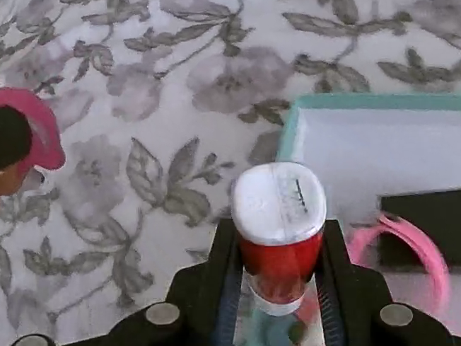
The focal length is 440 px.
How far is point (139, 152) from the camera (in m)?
0.301
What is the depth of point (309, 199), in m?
0.094
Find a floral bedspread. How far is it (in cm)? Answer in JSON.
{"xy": [172, 22], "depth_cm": 35.8}
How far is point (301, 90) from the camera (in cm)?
29.7
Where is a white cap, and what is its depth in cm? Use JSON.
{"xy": [278, 204], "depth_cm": 9.4}
